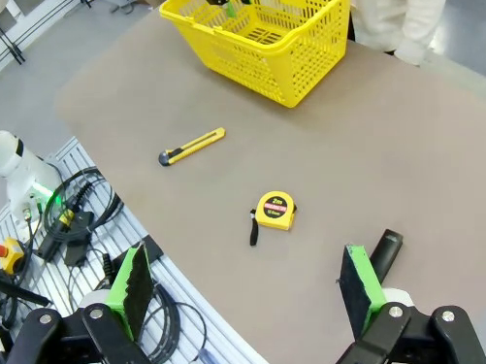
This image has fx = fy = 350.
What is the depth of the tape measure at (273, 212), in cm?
56.6
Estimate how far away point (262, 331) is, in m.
0.457
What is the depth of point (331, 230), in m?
0.519
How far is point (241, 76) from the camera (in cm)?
71.2
